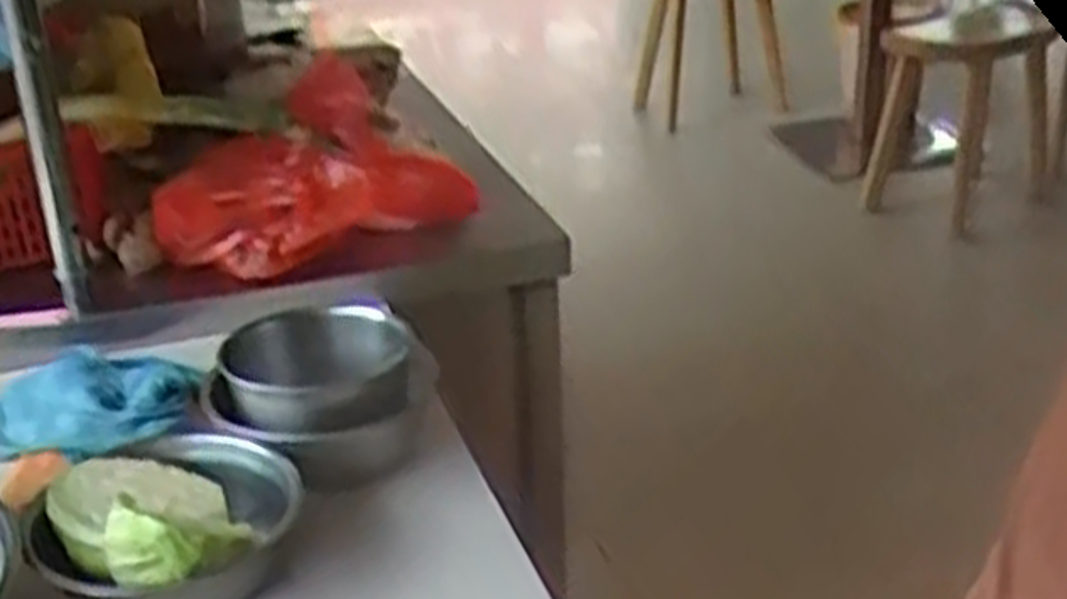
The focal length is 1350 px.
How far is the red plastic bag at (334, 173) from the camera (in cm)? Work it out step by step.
Edges: (160, 252), (365, 82)
Actual span ≈ 27.9 cm
Span in pixels = √((365 - 160)² + (252 - 82)²) = 266 px
Depth = focal length × actual span / span in pixels = 1350 × 27.9 / 266 = 141.6 cm
